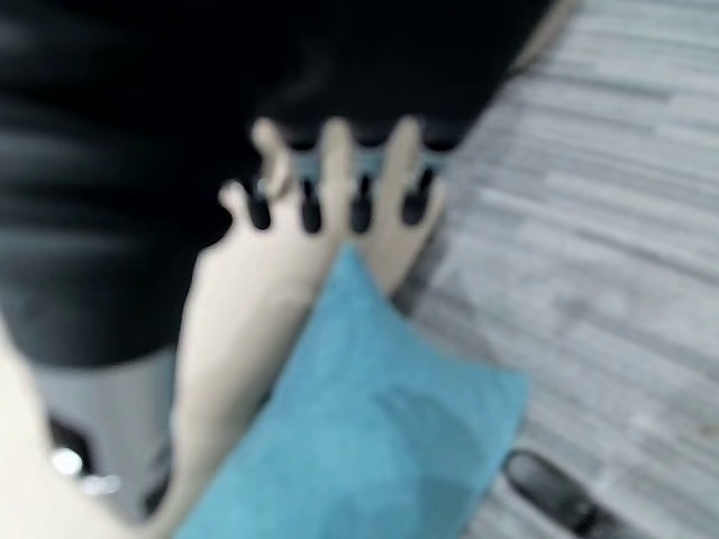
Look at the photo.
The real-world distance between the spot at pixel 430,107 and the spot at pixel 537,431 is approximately 598 mm.
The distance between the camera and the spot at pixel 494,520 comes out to 520 mm.
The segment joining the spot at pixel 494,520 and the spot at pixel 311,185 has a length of 587 mm.
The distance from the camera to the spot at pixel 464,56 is 73 mm.
